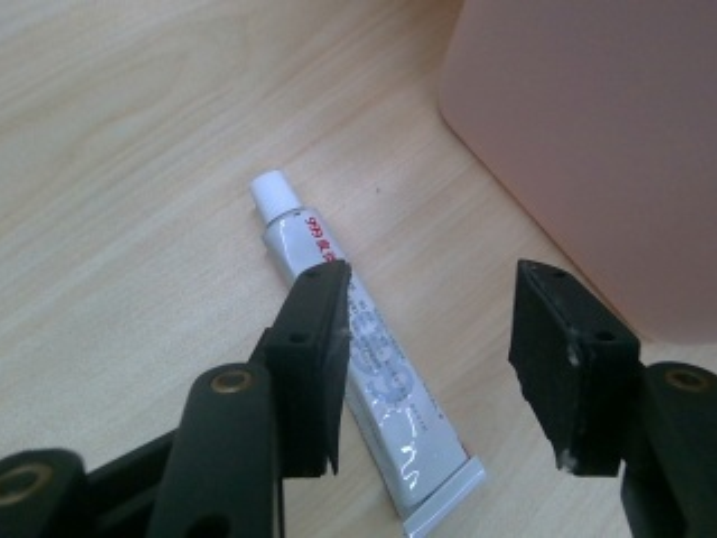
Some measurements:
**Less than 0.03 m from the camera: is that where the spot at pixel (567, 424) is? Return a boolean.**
false

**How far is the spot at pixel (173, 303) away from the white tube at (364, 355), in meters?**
Around 0.069 m.

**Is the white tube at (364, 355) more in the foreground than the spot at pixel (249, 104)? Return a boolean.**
true

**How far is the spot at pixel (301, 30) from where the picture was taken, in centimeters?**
That's 20.4 cm.

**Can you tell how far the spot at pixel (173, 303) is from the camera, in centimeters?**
The spot at pixel (173, 303) sits about 17.3 cm away.

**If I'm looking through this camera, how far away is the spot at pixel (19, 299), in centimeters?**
Depth: 16.8 cm.

